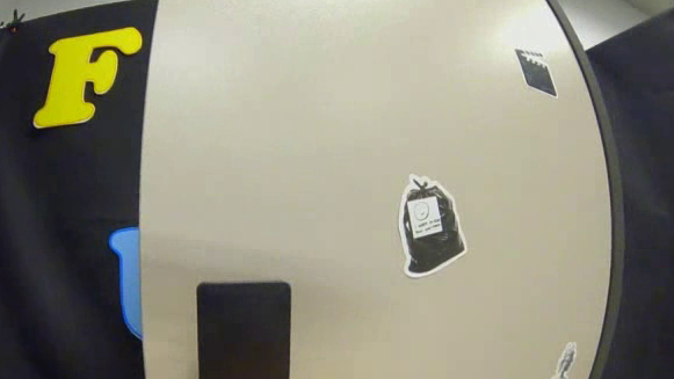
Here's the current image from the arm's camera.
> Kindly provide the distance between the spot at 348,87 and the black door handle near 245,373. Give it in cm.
Close to 14.3 cm.
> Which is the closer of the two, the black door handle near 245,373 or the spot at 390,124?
Going with the black door handle near 245,373.
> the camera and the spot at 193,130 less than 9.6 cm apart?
no
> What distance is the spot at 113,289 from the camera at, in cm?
I'd say 61.7 cm.
